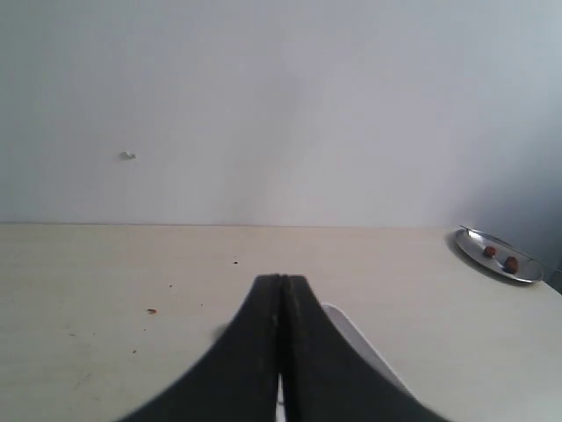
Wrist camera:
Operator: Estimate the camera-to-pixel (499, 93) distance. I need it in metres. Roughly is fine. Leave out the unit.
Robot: 0.86
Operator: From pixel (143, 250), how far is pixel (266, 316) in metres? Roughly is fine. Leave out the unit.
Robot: 0.61
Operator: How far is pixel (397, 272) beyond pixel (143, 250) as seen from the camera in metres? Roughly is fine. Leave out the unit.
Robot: 0.14
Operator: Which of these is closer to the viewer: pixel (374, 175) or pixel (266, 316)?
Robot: pixel (266, 316)
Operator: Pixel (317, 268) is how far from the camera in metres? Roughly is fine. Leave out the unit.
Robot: 0.74
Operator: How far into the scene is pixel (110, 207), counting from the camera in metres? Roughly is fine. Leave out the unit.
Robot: 0.68
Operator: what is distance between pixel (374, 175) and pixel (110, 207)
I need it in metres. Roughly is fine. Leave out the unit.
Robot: 0.49
